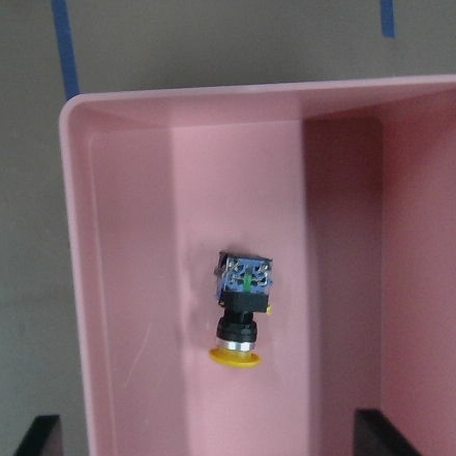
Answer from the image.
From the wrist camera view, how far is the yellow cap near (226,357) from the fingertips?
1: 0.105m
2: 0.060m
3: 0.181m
3
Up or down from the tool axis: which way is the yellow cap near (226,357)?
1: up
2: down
2
